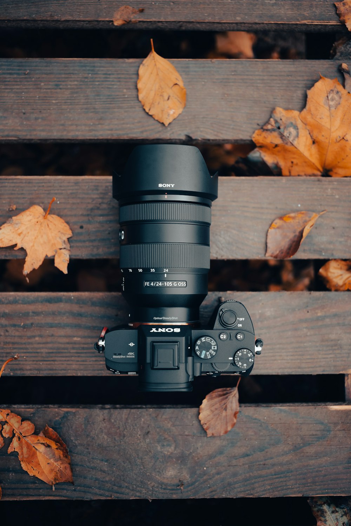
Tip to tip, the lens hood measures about 9 cm.
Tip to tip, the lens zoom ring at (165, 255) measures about 8 cm.
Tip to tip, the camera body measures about 14 cm.
